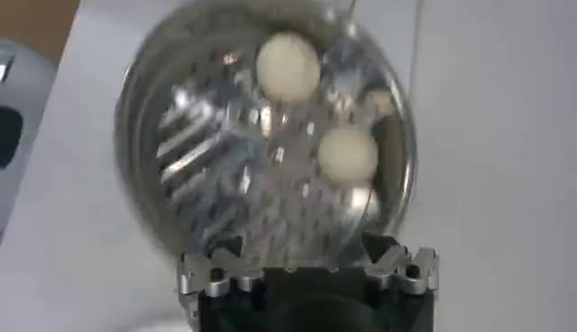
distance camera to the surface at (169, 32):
252 mm
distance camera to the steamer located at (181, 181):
304 mm
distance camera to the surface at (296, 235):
341 mm
